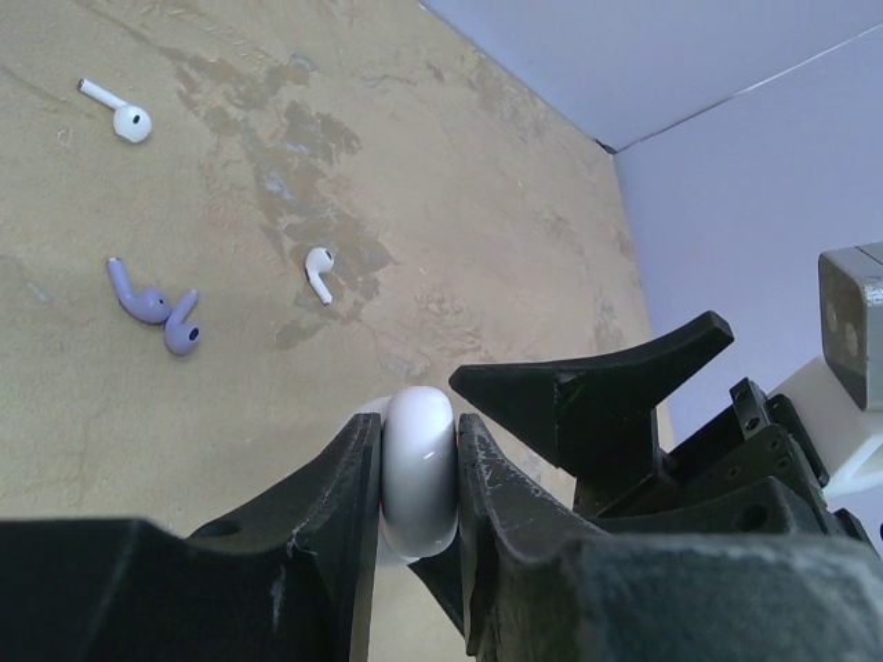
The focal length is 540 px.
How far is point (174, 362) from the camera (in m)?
0.244
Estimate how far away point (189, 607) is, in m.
0.040
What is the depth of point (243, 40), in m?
0.321
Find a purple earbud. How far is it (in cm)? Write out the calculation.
Position in the image: (148, 306)
Edge pixels: (107, 273), (165, 319)
Apparent size = √((165 − 107)² + (319 − 273)²) = 74 px
Physical size ≈ 3.0 cm
Depth = focal length × physical size ÷ apparent size = 540 × 3.0 ÷ 74 = 21.9 cm
